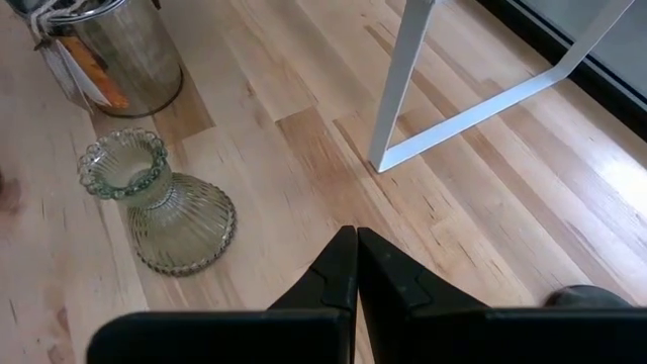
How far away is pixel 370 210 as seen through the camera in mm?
245

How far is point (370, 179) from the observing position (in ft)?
0.843

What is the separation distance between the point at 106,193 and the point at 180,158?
0.117 metres

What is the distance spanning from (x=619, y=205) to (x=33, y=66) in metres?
0.515

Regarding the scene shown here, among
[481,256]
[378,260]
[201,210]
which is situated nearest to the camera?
[378,260]

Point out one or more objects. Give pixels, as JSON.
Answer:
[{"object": "greenish glass holder", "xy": [157, 206]}]

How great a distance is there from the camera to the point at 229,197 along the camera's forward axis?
24.4 centimetres

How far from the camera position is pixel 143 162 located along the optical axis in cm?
15.8

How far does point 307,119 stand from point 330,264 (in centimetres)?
21.9

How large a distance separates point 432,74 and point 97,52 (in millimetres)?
272

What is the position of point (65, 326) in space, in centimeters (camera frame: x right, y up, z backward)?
(-16.3, -8.8, -19.9)

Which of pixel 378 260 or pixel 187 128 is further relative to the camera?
pixel 187 128

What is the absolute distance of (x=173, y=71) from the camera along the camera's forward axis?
279 millimetres

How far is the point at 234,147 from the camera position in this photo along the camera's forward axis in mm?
265

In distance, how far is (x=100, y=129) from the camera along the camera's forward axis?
0.267 meters

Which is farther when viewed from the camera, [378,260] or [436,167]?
[436,167]

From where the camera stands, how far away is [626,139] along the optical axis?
286mm

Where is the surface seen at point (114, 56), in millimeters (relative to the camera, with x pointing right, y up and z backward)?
(-149, 88, -224)
